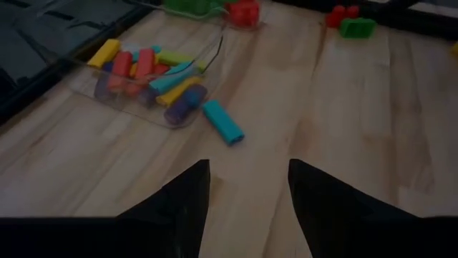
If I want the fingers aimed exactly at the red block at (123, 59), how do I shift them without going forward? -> left by 18.2 cm and up by 3.7 cm
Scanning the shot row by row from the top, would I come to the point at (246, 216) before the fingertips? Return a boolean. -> false
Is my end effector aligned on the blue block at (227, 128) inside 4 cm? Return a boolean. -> false
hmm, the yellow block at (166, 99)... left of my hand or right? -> left
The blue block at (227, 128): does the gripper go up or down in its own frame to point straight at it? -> down
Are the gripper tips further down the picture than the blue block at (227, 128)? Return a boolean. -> true
